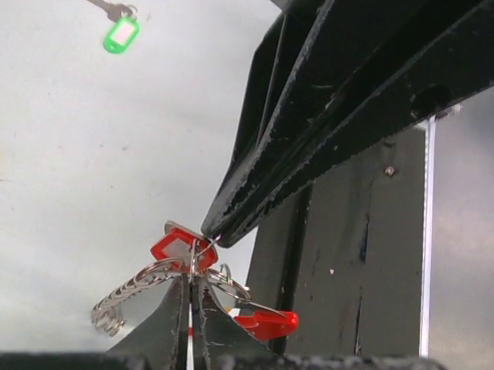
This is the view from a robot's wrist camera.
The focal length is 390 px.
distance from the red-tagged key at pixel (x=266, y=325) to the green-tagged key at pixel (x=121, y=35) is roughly 33.9 centimetres
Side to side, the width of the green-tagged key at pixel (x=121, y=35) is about 2.5 centimetres.
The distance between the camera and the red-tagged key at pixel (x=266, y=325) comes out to 19.5 centimetres.
